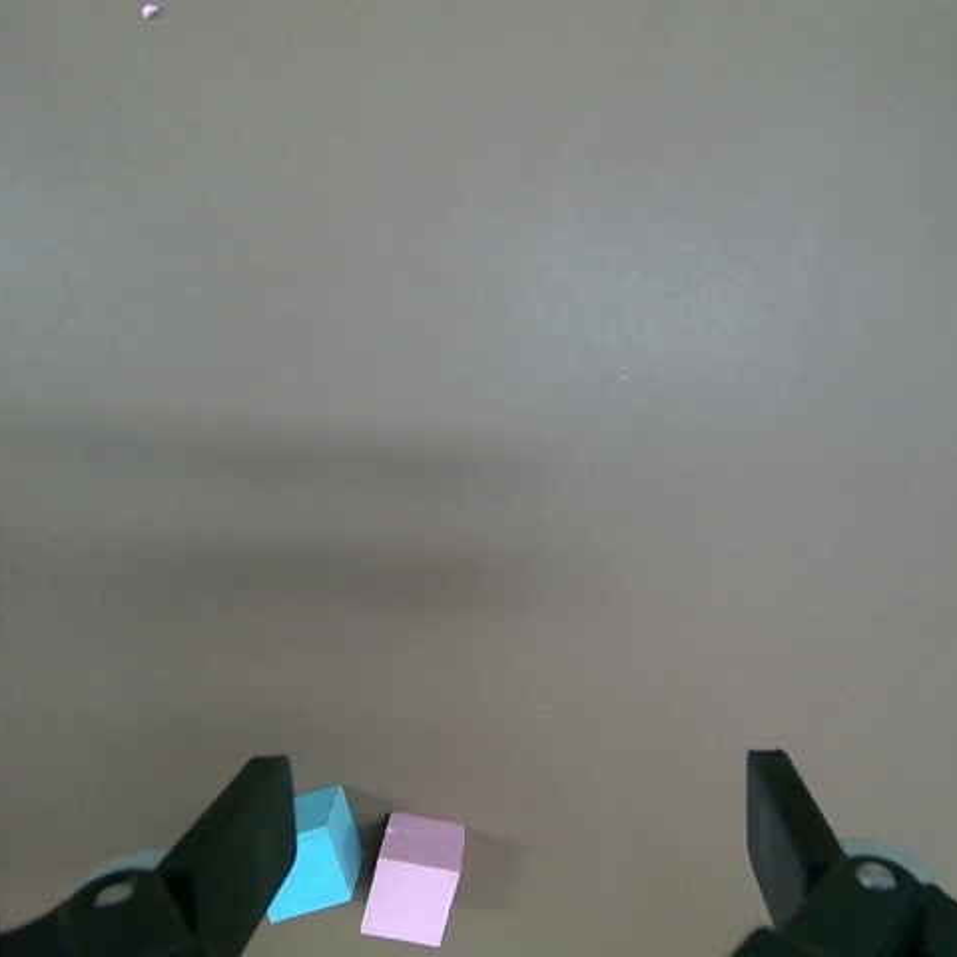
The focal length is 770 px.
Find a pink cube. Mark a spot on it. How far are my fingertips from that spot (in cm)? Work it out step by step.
Where the fingertips would meet: pixel (522, 762), depth ≈ 16.4 cm
Pink cube: pixel (419, 858), depth ≈ 55.9 cm
Forward = object depth - fingertip depth = 55.9 - 16.4 = 39.5 cm
Right of the fingertips ≈ -10.1 cm
Down from the fingertips ≈ 21.5 cm
Straight-line distance = √(forward² + right² + down²) = √(39.5² + (-10.1)² + 21.5²) = 46.1 cm
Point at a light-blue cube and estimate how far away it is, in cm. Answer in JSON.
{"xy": [325, 866], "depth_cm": 54.3}
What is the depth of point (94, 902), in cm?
10.0
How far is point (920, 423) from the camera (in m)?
0.58
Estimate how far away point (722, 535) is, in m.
0.58
